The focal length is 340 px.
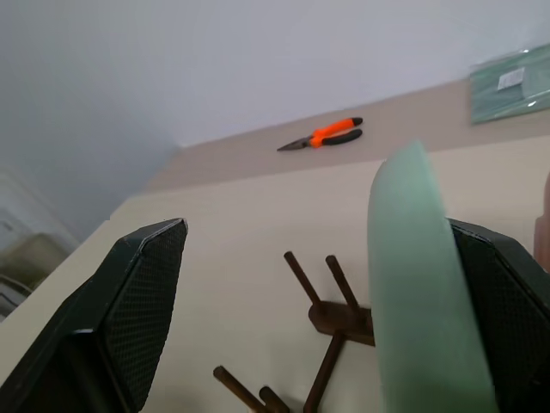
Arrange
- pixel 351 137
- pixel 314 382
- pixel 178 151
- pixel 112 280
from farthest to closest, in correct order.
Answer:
pixel 178 151 → pixel 351 137 → pixel 314 382 → pixel 112 280

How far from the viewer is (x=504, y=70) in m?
0.501

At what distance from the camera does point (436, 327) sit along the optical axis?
0.073 meters

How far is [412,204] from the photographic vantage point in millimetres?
87

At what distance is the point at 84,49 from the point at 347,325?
2.981 ft

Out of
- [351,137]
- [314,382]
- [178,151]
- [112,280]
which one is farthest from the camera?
[178,151]

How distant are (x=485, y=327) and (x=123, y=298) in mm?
72

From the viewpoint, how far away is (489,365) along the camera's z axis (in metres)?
0.068

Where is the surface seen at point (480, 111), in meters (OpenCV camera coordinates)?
(0.290, -0.132, 0.462)

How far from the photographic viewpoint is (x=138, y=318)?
67 millimetres

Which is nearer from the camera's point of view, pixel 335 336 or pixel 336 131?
pixel 335 336

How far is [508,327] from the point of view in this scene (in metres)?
0.064

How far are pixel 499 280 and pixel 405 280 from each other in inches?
0.76

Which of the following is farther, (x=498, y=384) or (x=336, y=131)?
(x=336, y=131)

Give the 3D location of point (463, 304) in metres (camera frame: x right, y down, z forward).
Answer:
(0.042, 0.021, 0.073)

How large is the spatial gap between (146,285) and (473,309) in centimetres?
7.0

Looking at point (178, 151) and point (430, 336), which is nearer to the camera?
point (430, 336)

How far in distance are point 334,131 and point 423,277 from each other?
1.846ft

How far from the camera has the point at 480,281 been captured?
0.071 m

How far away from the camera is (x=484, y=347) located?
69mm

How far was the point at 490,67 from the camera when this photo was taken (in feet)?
1.742

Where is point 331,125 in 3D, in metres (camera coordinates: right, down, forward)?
(0.112, -0.149, 0.616)
